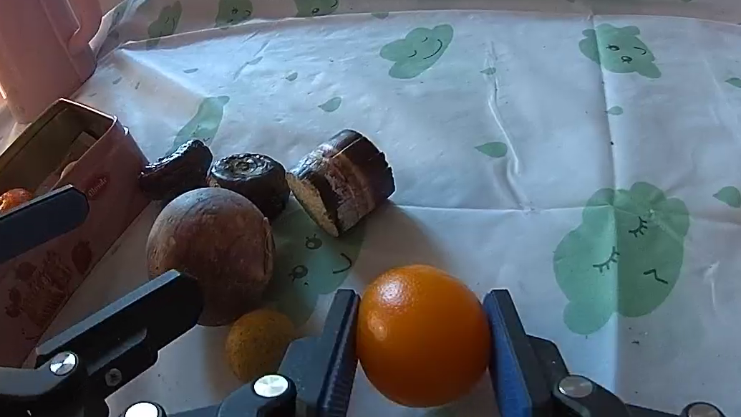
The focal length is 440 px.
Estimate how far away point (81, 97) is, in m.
0.362
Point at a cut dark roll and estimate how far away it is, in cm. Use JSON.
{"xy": [339, 181], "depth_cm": 15.7}
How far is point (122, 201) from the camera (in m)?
0.198
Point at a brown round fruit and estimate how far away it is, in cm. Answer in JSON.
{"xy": [212, 236], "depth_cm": 13.0}
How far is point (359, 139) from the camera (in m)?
0.166
